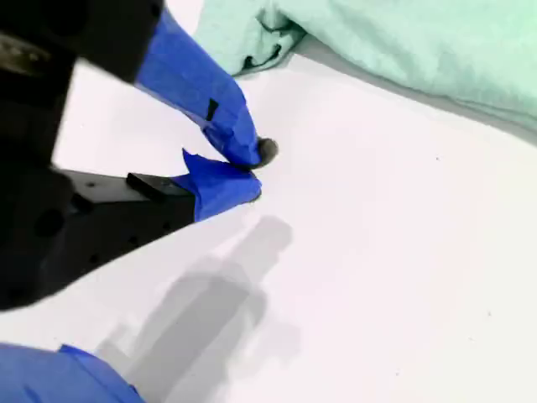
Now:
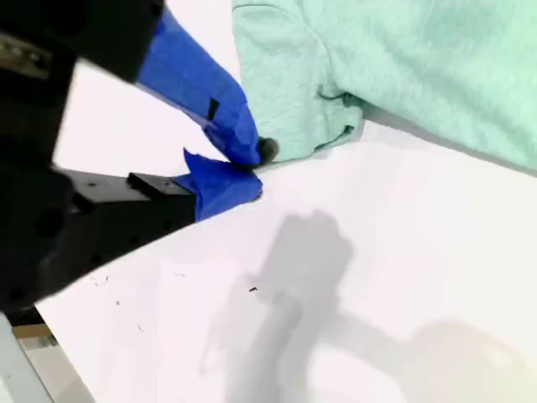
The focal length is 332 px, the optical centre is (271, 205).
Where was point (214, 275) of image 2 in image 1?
[134, 166]
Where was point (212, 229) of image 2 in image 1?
[148, 129]
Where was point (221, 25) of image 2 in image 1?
out of view
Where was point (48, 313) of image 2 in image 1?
out of view
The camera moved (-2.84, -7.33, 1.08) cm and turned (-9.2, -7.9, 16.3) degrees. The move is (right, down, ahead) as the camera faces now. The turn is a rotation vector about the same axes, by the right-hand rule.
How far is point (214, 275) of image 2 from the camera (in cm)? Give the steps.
In image 1: (134, 166)
Lens distortion: small
With the camera's turn undone = (134, 166) rotated by (9.2, 7.9, -16.3) degrees = (170, 148)
Shift in y = 148 − 275 = -127 px
Pixels from centre = 148 − 205 = -57 px
Depth = (focal length × move down − pixels from centre × move ahead) ÷ shift = (332 × (-7.33) − (-57) × 1.08) ÷ (-127) = (-2433.56 − (-61.56)) ÷ (-127) = -2372 ÷ (-127) = 18.7 cm
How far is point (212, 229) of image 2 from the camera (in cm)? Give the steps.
In image 1: (148, 129)
Lens distortion: small
With the camera's turn undone = (148, 129) rotated by (9.2, 7.9, -16.3) degrees = (170, 108)
Shift in y = 108 − 229 = -121 px
Pixels from centre = 108 − 205 = -97 px
Depth = (focal length × move down − pixels from centre × move ahead) ÷ shift = (332 × (-7.33) − (-97) × 1.08) ÷ (-121) = (-2433.56 − (-104.76)) ÷ (-121) = -2328.8 ÷ (-121) = 19.2 cm
